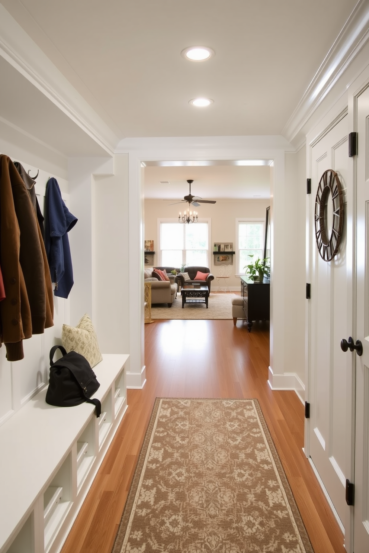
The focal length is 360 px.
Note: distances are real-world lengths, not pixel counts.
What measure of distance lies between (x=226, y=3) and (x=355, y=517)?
224cm

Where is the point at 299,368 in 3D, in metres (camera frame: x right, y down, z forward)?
(1.08, 0.87, 3.41)

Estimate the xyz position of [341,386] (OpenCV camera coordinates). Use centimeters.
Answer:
(79, 55, 182)

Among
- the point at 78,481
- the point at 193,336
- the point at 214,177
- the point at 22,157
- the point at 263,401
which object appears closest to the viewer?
the point at 78,481

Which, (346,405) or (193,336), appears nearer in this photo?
(346,405)

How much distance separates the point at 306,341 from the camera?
2.43 metres

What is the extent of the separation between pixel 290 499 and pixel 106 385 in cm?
131

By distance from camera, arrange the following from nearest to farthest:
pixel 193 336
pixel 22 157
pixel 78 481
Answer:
pixel 78 481 → pixel 22 157 → pixel 193 336

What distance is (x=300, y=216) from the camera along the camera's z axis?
331 centimetres

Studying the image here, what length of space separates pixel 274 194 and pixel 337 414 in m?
2.16

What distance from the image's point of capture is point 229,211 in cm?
1055

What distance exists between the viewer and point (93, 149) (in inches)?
122

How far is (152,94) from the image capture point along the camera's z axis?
2420 millimetres

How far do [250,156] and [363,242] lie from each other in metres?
2.18

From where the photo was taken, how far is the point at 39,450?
1.67m

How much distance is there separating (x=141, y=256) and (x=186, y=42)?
2.11 metres

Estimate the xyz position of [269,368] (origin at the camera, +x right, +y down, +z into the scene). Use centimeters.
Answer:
(88, 94, 371)

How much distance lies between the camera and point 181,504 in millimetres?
1929

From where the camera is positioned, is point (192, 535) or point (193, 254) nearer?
point (192, 535)

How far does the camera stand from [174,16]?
1593 mm

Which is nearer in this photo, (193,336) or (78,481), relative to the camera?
(78,481)

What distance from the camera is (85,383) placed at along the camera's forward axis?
2.21 metres

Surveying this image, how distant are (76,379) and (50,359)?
1.28 ft
